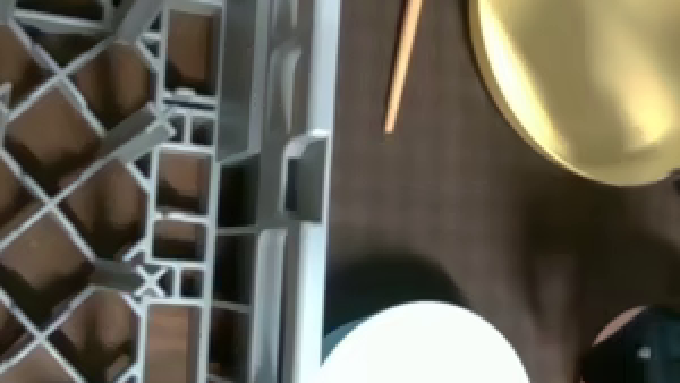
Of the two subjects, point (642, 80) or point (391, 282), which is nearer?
point (391, 282)

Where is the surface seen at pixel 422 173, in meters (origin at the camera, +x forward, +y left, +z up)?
(0.387, -0.040, 0.009)

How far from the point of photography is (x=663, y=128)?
1.511 feet

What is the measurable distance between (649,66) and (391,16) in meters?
0.17

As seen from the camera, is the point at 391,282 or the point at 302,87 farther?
the point at 391,282

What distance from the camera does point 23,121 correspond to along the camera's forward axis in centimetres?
29.3

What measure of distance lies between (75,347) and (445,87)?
0.743 ft

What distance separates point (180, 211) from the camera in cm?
31.6

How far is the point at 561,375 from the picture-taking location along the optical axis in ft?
1.37

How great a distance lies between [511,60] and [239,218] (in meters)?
0.18

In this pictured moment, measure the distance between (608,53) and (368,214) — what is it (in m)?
0.18

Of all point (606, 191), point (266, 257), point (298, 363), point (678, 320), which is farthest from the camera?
point (606, 191)

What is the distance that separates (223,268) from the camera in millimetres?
323

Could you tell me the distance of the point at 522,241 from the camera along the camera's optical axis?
1.355ft

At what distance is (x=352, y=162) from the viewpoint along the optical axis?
1.206 ft

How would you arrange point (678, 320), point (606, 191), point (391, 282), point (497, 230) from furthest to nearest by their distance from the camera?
point (606, 191), point (497, 230), point (391, 282), point (678, 320)

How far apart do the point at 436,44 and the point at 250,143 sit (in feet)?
0.47

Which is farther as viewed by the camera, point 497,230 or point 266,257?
point 497,230

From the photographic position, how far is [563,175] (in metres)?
0.43

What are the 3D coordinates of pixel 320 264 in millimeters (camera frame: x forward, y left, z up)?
(252, 7, -25)

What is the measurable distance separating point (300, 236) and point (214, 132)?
0.09m

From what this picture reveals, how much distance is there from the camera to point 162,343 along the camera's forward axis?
313 millimetres

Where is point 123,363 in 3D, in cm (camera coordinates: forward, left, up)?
(30.4, 9.3, -7.4)
